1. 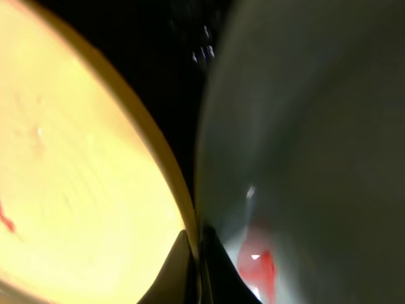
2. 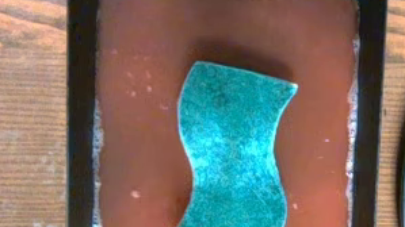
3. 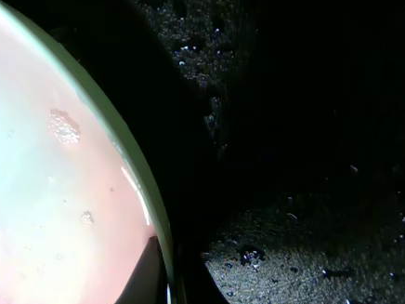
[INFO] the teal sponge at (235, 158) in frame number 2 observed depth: 29.6 centimetres
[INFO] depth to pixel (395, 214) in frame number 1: 9.3 centimetres
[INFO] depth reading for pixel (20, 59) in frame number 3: 8.6 centimetres
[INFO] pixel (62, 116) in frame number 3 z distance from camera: 9.1 centimetres
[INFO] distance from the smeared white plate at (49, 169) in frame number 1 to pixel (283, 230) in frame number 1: 9.5 centimetres
